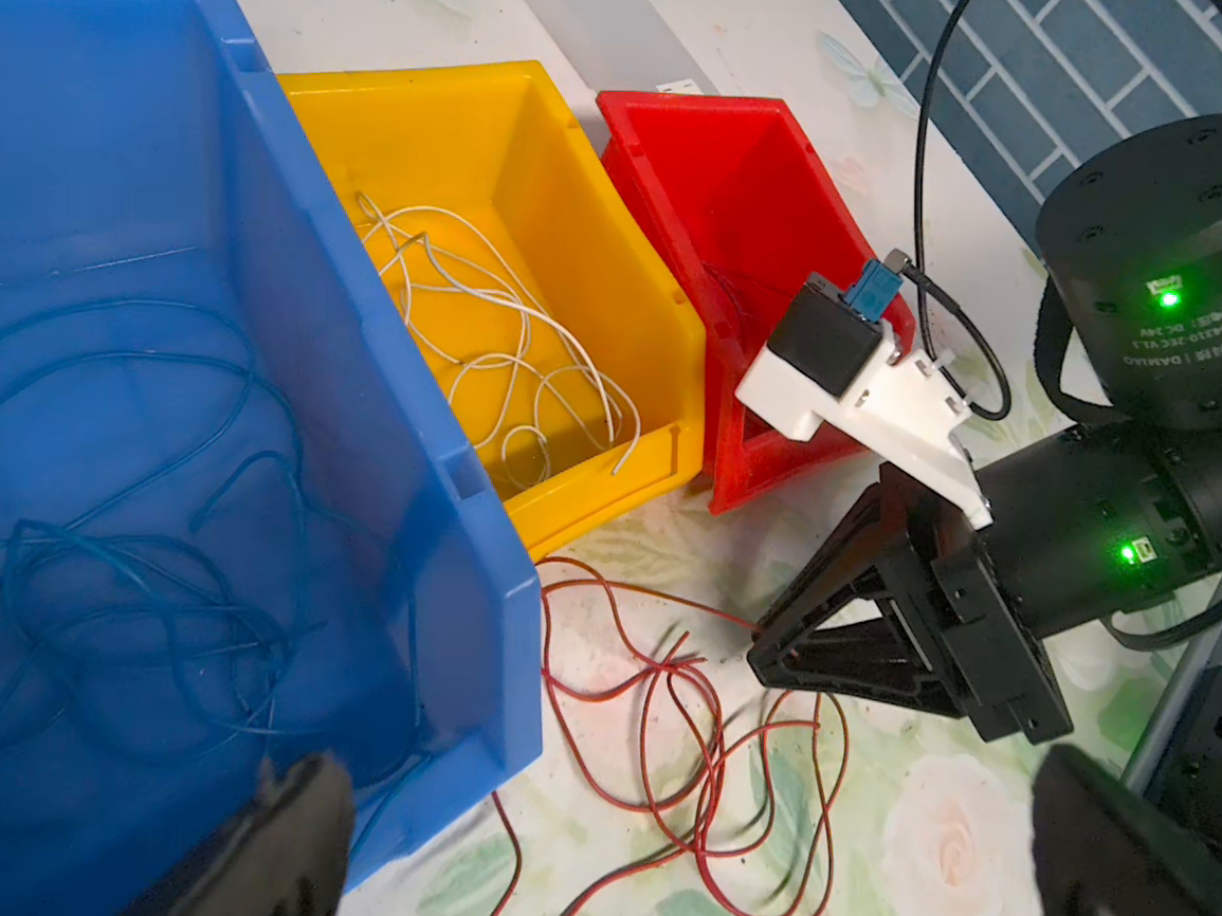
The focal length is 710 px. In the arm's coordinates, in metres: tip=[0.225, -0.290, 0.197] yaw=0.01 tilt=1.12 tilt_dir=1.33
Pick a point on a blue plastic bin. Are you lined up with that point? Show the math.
Blue plastic bin: pixel (6, 172)
Going straight down, the gripper lands at: (468, 818)
Gap right in the image ~ -0.164 m
Gap up in the image ~ 0.154 m
Image right, in the arm's axes = (cos(yaw), sin(yaw)) = (cos(0.01), sin(0.01)) = (1.000, 0.010)
Image up, in the arm's axes = (-sin(yaw), cos(yaw)) = (-0.010, 1.000)
Move = gap right * image right + gap up * image up = -0.164 * (1.000, 0.010) + 0.154 * (-0.010, 1.000) = (-0.166, 0.152) m
New position = tip + move = (0.225, -0.290) + (-0.166, 0.152) = (0.059, -0.138) m
Length of the move = sqrt((-0.166)**2 + 0.152**2) = 0.225 m
Lined up (within 0.02 m)? 0.225 >= 0.02, so no
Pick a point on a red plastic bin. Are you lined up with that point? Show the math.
Red plastic bin: pixel (712, 164)
Going straight down, the gripper lands at: (468, 818)
Gap right in the image ~ 0.085 m
Gap up in the image ~ 0.286 m
Image right, in the arm's axes = (cos(yaw), sin(yaw)) = (cos(0.01), sin(0.01)) = (1.000, 0.010)
Image up, in the arm's axes = (-sin(yaw), cos(yaw)) = (-0.010, 1.000)
Move = gap right * image right + gap up * image up = 0.085 * (1.000, 0.010) + 0.286 * (-0.010, 1.000) = (0.082, 0.287) m
New position = tip + move = (0.225, -0.290) + (0.082, 0.287) = (0.307, -0.003) m
Length of the move = sqrt(0.082**2 + 0.287**2) = 0.298 m
Lined up (within 0.02 m)? 0.298 >= 0.02, so no
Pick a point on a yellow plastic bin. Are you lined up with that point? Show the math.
Yellow plastic bin: pixel (472, 142)
Going straight down, the gripper lands at: (468, 818)
Gap right in the image ~ -0.037 m
Gap up in the image ~ 0.237 m
Image right, in the arm's axes = (cos(yaw), sin(yaw)) = (cos(0.01), sin(0.01)) = (1.000, 0.010)
Image up, in the arm's axes = (-sin(yaw), cos(yaw)) = (-0.010, 1.000)
Move = gap right * image right + gap up * image up = -0.037 * (1.000, 0.010) + 0.237 * (-0.010, 1.000) = (-0.039, 0.237) m
New position = tip + move = (0.225, -0.290) + (-0.039, 0.237) = (0.186, -0.053) m
Length of the move = sqrt((-0.039)**2 + 0.237**2) = 0.240 m
Lined up (within 0.02 m)? 0.240 >= 0.02, so no
